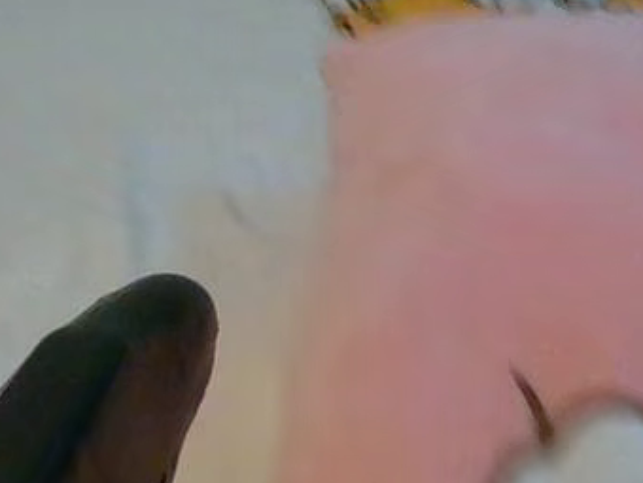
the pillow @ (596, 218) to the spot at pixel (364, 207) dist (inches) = 2.9
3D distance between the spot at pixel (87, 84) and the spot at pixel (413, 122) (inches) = 15.3
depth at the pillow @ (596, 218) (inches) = 8.1
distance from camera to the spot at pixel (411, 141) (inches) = 10.4
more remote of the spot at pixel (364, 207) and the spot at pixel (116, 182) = spot at pixel (116, 182)
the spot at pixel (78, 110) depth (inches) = 22.0
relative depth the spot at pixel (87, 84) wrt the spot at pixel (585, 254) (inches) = 15.7
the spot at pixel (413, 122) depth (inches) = 10.9
